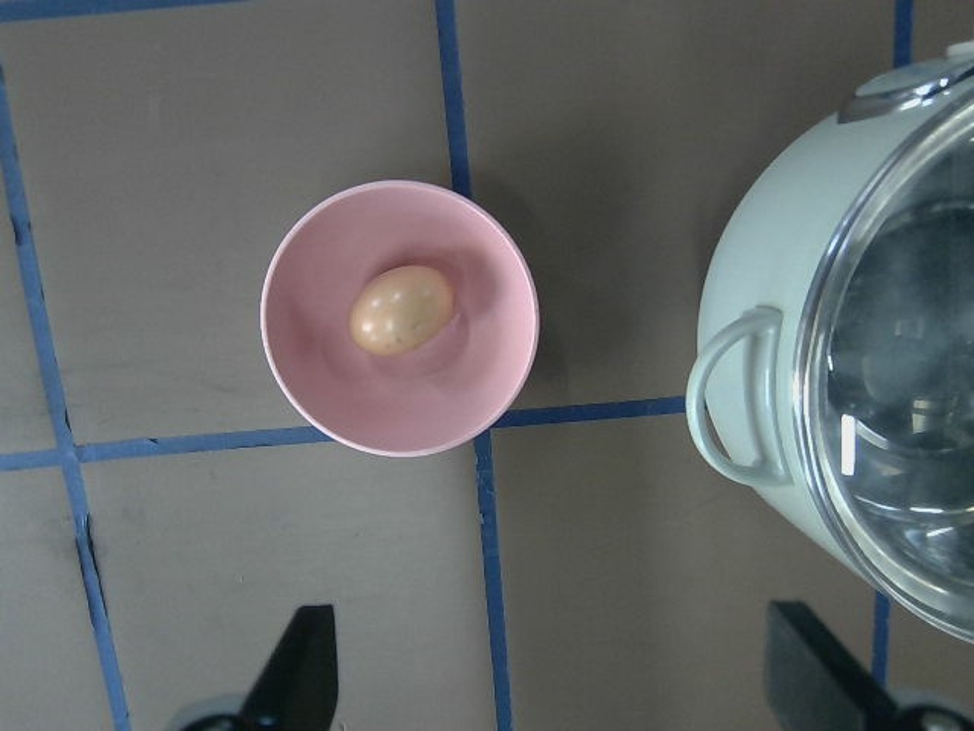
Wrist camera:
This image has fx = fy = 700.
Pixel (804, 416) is 12.7 cm above the table.
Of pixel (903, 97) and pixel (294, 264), pixel (903, 97) is higher.
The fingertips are 24.9 cm off the table.
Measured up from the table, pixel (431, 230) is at 2.4 cm.
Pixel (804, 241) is 11.0 cm above the table.
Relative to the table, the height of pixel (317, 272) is 2.7 cm.
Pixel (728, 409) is 8.7 cm above the table.
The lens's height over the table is 39.5 cm.
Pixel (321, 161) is 0.0 cm above the table.
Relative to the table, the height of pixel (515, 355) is 4.5 cm.
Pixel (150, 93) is 0.0 cm above the table.
